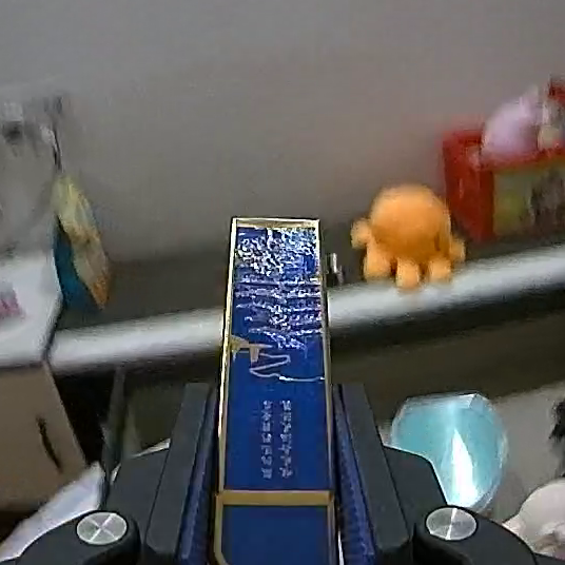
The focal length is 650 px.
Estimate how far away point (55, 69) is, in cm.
118.4
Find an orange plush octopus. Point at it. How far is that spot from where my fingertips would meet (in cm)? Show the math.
Where the fingertips would meet: pixel (265, 404), depth ≈ 13.1 cm
Orange plush octopus: pixel (408, 237), depth ≈ 106.6 cm
Forward = object depth - fingertip depth = 106.6 - 13.1 = 93.5 cm
Right of the fingertips ≈ 23.6 cm
Down from the fingertips ≈ -3.0 cm
Total distance = sqrt(forward^2 + right^2 + down^2) = sqrt(93.5^2 + 23.6^2 + (-3.0)^2) = 96.5 cm
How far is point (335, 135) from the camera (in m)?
1.292
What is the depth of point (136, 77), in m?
1.209
